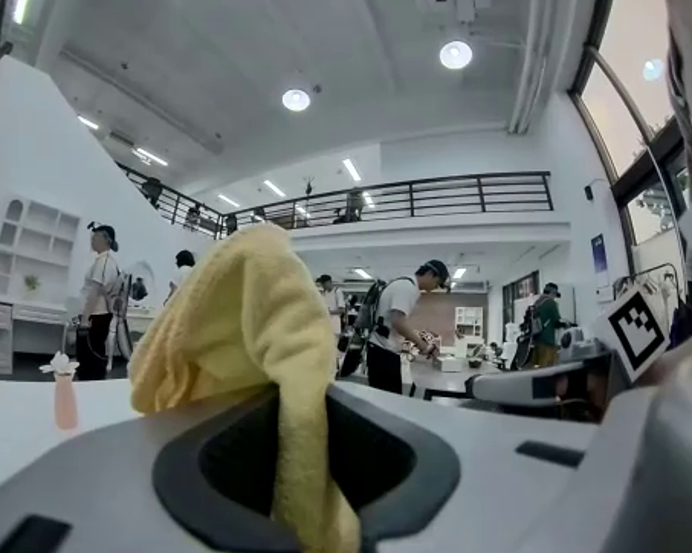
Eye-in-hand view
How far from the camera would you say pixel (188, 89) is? About 3.971 m.
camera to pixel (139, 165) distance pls About 5.960 m.
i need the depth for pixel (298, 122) About 5.554 m.
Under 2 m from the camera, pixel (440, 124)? No.
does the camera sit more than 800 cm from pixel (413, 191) No.
